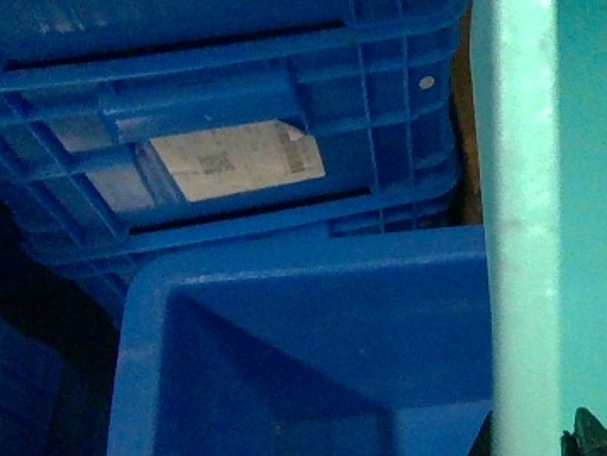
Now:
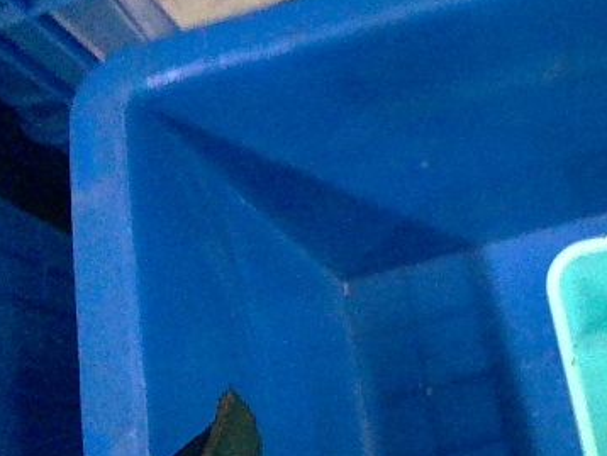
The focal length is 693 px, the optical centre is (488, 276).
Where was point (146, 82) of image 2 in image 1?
[185, 280]
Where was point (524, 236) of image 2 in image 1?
[424, 409]
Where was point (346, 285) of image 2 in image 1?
[279, 427]
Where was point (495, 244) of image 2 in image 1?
[402, 412]
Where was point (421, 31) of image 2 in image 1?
[378, 277]
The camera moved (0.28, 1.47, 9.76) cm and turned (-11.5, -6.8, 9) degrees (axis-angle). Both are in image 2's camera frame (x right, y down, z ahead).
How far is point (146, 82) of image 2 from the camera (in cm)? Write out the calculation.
In image 1: (185, 280)
Lens distortion: small
Corrected for the turn = (185, 280) rotated by (11.5, 6.8, -9) degrees = (269, 183)
Shift in x = 269 − 146 = 123 px
Pixels from centre = 269 − 488 = -219 px
Depth = (focal length × move right − pixels from centre × move ahead) ÷ shift = (693 × 0.28 − (-219) × 9.76) ÷ 123 = (194.04 − (-2137.44)) ÷ 123 = 2331.48 ÷ 123 = 19.0 cm
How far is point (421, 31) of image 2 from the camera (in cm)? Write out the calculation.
In image 1: (378, 277)
Lens distortion: small
Corrected for the turn = (378, 277) rotated by (11.5, 6.8, -9) degrees = (450, 148)
Shift in y = 148 − 31 = 117 px
Pixels from centre = 148 − 276 = -128 px
Depth = (focal length × move down − pixels from centre × move ahead) ÷ shift = (693 × 1.47 − (-128) × 9.76) ÷ 117 = (1018.71 − (-1249.28)) ÷ 117 = 2267.99 ÷ 117 = 19.4 cm
